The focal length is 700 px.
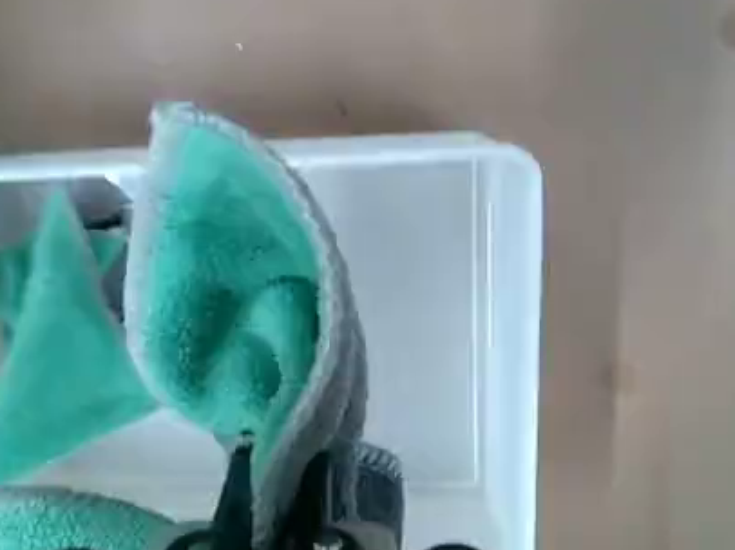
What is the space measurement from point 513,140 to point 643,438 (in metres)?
0.200

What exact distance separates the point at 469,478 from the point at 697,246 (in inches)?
7.43

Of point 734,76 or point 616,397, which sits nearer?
point 734,76

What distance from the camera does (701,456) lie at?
43.5 centimetres

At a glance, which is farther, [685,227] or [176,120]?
[685,227]

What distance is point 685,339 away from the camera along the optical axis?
0.405 m

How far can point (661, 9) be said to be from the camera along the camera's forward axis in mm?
339

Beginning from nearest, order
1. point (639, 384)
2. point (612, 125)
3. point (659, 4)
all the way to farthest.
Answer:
point (659, 4) → point (612, 125) → point (639, 384)

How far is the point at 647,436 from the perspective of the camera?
0.431 m

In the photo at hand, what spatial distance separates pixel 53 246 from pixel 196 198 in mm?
214

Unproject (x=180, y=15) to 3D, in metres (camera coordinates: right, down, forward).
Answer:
(-0.096, -0.134, 0.348)

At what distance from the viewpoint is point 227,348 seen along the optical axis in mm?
158

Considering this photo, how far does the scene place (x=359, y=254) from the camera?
0.386 metres

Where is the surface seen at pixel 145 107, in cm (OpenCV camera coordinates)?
(-11.9, -9.0, 36.6)

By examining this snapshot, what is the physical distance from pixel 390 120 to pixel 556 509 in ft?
0.872

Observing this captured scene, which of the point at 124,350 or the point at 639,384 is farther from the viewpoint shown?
the point at 639,384

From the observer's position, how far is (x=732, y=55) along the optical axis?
34.7cm

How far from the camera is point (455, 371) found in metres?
0.411

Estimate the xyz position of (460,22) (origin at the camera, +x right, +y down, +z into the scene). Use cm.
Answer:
(4.6, -12.6, 34.4)

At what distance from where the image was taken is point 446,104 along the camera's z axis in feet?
1.179

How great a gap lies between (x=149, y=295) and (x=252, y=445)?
0.043 metres

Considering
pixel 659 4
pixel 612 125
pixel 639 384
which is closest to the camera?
pixel 659 4

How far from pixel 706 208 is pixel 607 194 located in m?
0.053
